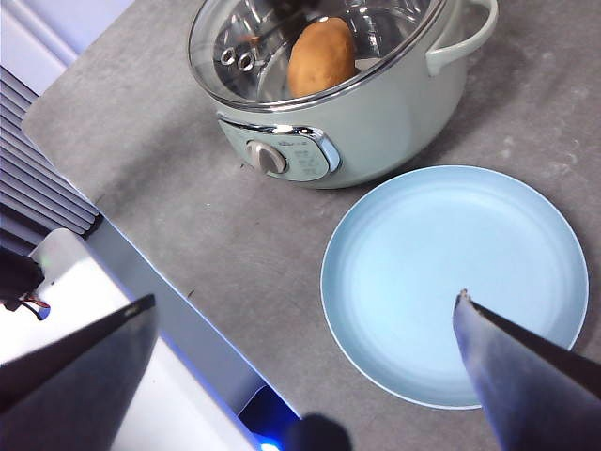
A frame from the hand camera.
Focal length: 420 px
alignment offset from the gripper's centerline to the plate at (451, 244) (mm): 123 right and 75 down
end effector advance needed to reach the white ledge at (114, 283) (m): 0.32
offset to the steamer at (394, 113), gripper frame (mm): 70 right, 33 up and 231 forward
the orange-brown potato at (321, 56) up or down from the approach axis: up
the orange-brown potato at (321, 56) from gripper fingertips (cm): 30
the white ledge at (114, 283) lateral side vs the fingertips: left
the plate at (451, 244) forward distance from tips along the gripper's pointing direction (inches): 9
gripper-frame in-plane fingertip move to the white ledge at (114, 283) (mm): 222 left and 167 down
